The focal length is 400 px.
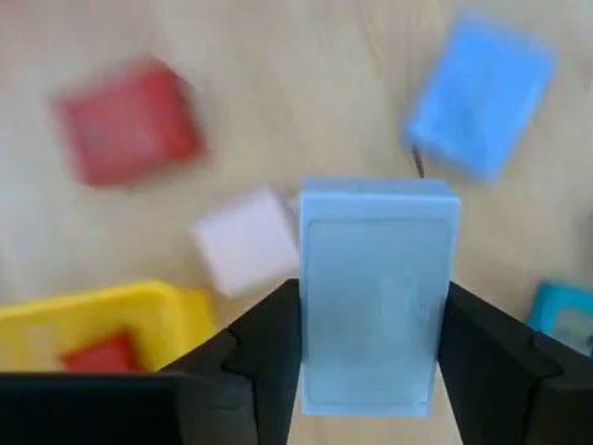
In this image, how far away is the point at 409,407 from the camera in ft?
0.32

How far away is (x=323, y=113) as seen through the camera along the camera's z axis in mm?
209

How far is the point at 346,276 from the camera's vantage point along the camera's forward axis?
8.7 cm

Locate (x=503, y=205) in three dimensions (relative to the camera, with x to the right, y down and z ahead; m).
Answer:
(0.105, -0.008, 0.194)

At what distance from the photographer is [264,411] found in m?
0.07

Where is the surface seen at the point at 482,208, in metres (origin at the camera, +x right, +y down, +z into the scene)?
(0.095, -0.007, 0.196)

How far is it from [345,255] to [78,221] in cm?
20.2

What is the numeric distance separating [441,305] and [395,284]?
13mm

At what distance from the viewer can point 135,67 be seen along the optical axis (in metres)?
0.23

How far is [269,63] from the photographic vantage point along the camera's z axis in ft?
0.70

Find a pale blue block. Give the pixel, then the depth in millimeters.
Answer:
[376,294], 87 millimeters

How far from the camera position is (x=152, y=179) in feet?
0.74

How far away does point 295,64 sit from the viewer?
0.693 feet

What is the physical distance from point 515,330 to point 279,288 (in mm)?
52

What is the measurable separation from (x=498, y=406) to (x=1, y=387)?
0.227 ft

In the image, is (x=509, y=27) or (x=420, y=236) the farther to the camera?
(x=509, y=27)

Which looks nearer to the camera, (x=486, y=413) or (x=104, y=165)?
(x=486, y=413)

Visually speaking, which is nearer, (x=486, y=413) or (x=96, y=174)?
(x=486, y=413)
